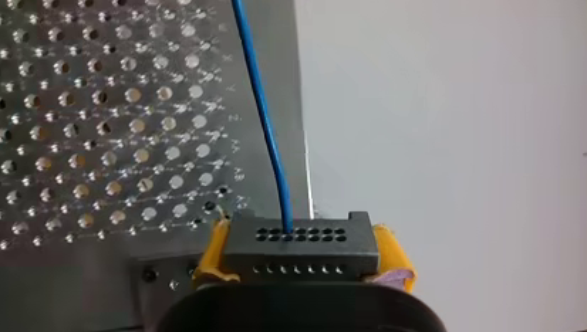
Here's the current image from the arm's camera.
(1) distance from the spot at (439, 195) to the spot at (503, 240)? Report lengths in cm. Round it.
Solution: 7 cm
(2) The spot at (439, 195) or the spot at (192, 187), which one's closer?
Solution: the spot at (192, 187)
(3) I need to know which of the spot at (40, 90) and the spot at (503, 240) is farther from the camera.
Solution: the spot at (503, 240)
